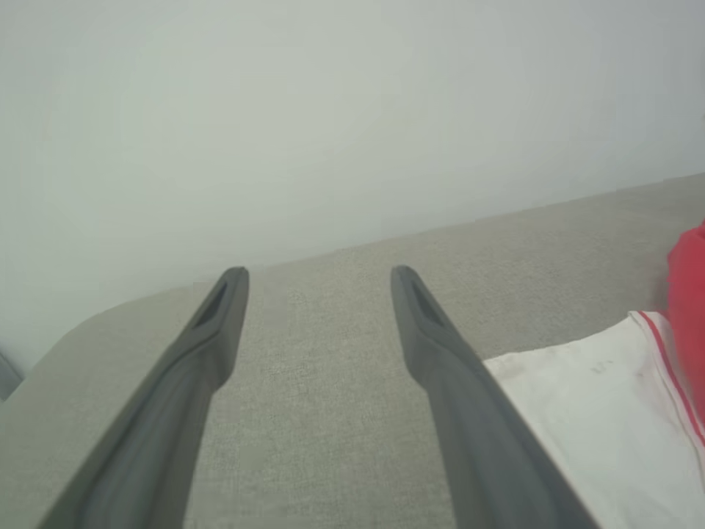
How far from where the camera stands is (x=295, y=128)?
0.563 m

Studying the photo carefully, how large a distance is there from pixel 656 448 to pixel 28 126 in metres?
0.791

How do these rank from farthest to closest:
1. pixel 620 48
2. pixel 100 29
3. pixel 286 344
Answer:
pixel 620 48
pixel 100 29
pixel 286 344

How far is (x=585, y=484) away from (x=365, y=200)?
51.0 cm

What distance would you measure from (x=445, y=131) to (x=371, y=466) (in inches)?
20.90

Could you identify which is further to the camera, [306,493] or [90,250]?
[90,250]

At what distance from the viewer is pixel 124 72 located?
1.604 feet

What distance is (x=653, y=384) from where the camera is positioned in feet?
0.767

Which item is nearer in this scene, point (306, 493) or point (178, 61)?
point (306, 493)

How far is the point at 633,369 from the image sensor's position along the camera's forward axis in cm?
24.5

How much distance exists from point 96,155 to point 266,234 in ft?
0.972

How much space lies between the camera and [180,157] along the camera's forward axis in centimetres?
55.8

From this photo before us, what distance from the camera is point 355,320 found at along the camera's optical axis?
0.335m

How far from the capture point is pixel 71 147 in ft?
1.723

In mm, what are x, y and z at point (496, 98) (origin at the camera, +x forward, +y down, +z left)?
(587, -269, -233)

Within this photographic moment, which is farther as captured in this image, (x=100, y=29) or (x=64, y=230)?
(x=64, y=230)

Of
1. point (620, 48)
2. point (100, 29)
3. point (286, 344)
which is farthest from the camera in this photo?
point (620, 48)

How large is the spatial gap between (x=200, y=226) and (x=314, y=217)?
7.98 inches

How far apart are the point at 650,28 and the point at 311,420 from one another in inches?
30.50

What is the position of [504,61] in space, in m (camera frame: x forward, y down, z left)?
(0.561, -0.318, -0.236)

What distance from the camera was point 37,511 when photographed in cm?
22.9

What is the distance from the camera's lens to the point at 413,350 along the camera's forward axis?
85mm

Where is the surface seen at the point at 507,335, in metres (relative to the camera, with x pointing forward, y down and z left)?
(0.288, 0.055, -0.119)
